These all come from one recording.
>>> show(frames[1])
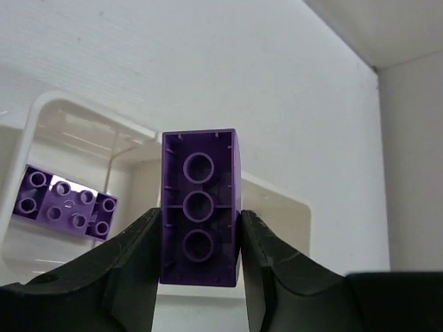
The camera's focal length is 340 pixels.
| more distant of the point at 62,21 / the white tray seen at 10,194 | the point at 62,21 |
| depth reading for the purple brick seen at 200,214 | 138 mm |
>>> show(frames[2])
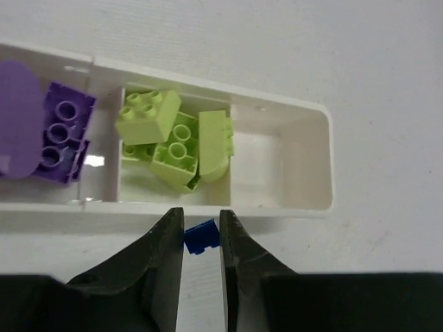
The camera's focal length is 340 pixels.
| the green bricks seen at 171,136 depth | 246 mm |
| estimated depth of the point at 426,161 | 454 mm |
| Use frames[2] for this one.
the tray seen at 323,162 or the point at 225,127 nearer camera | the point at 225,127 |
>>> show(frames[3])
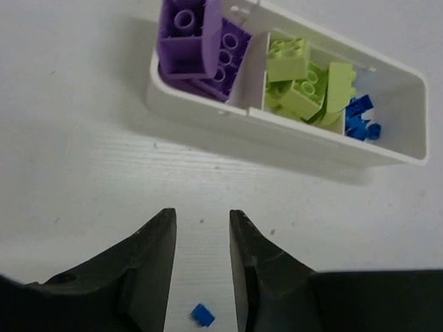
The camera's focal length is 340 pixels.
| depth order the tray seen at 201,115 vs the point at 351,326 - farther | the tray seen at 201,115 |
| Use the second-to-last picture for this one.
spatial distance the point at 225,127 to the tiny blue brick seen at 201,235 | 120 mm |
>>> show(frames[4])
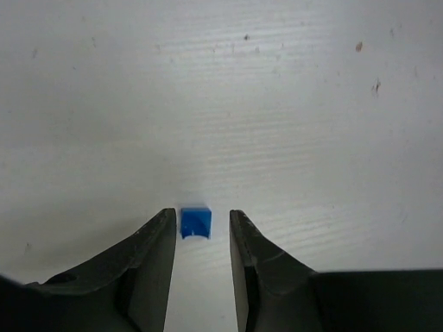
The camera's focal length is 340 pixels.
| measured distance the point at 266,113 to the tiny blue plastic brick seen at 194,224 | 75 mm |
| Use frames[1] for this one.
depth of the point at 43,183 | 198 mm |
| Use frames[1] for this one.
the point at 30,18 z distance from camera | 231 mm |
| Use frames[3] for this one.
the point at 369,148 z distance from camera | 290 mm |
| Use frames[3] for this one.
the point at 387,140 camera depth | 363 mm |
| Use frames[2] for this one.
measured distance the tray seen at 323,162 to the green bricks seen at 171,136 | 135 mm |
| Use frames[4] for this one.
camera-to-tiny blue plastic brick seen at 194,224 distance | 188 mm |
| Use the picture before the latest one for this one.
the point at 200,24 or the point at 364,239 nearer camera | the point at 200,24 |
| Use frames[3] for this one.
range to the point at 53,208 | 236 mm |
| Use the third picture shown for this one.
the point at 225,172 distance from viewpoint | 298 mm |
